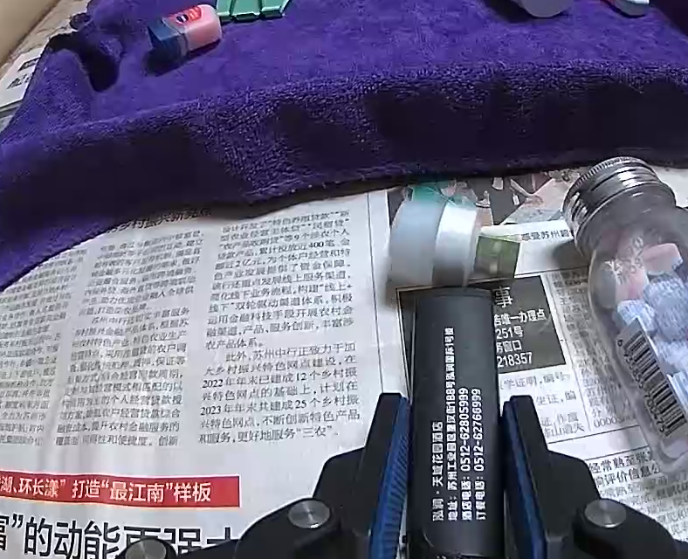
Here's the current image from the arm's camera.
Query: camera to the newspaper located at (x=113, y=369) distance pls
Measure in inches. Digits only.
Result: 6.0
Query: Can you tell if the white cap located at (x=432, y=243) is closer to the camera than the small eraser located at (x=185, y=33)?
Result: yep
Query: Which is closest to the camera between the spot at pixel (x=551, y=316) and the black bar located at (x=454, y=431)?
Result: black bar located at (x=454, y=431)
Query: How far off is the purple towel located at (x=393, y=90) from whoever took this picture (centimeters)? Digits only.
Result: 15.7
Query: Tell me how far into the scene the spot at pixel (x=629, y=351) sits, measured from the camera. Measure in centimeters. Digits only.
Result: 11.7
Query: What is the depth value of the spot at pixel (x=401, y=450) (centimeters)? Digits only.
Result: 10.7
